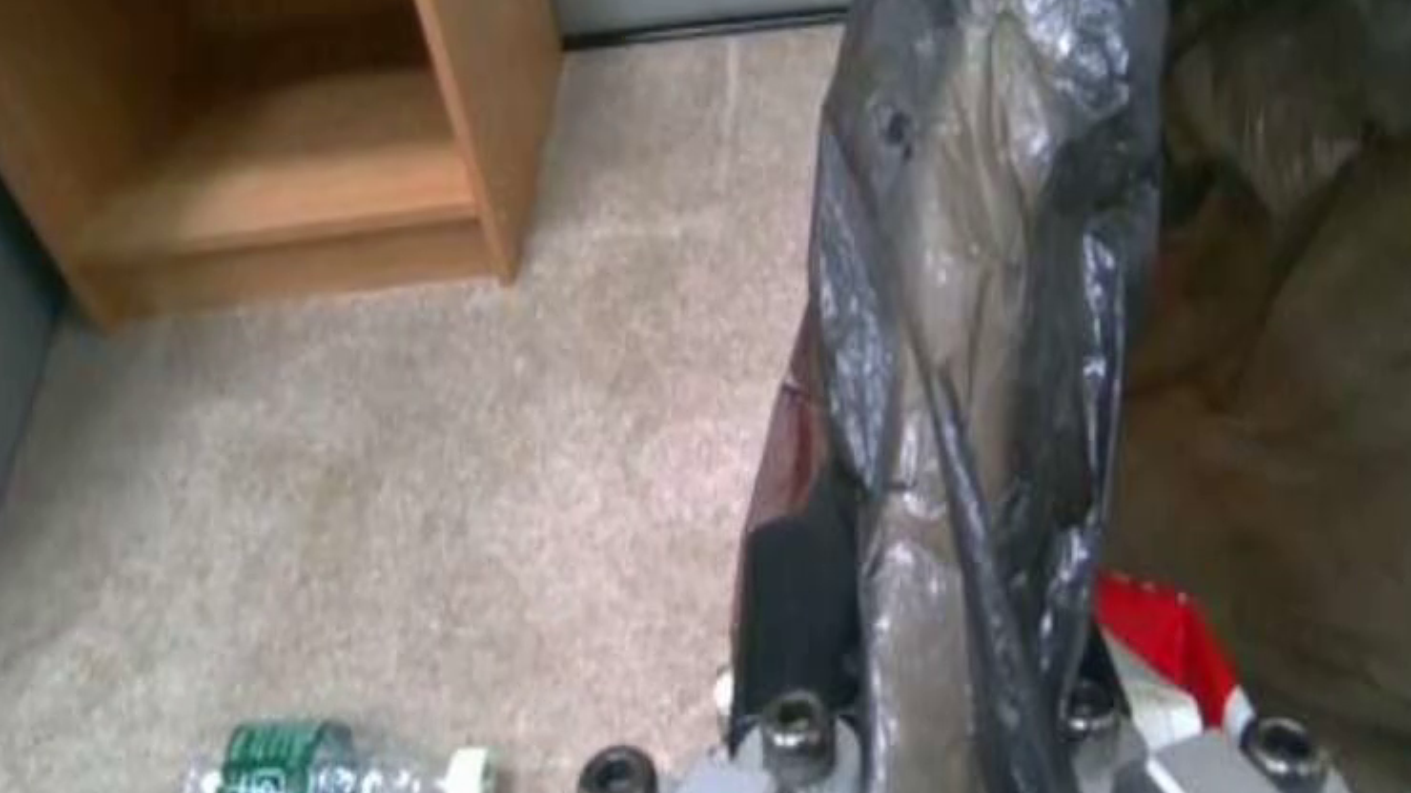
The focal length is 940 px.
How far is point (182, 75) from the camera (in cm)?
100.6
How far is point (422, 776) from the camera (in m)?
0.604
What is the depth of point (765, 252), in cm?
89.9
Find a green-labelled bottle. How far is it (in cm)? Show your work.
Location: (325, 788)
Endpoints: (180, 792), (504, 792)
Apparent size = 504 - 180 = 324 px
Real size ~ 21.6 cm
Depth = focal length * real size / apparent size = 940 * 21.6 / 324 = 62.7 cm
